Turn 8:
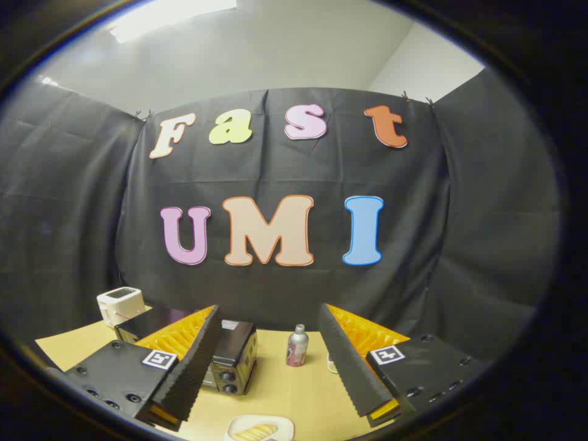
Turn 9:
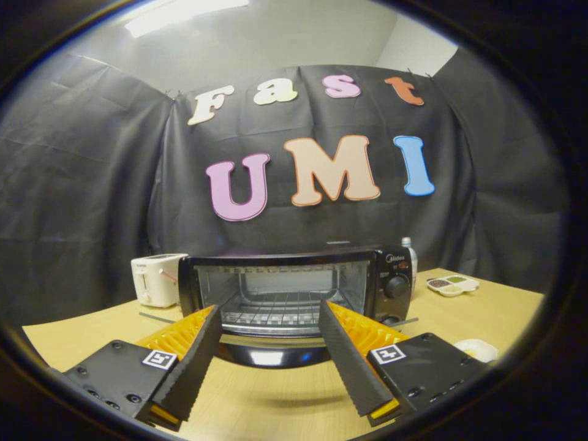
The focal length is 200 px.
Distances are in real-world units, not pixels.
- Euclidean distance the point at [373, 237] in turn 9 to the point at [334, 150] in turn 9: 16.9in.
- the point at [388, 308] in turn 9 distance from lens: 9.1in.
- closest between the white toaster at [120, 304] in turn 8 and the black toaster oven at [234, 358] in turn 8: The black toaster oven.
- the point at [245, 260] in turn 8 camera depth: 30.9in.
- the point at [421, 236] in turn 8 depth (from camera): 29.3in.
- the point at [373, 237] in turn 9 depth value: 29.3in.
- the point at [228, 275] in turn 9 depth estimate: 14.6in.
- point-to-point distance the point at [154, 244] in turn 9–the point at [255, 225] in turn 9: 21.8in.
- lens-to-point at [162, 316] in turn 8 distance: 17.2in.
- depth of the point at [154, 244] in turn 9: 32.6in.
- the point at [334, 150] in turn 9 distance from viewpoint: 30.8in.
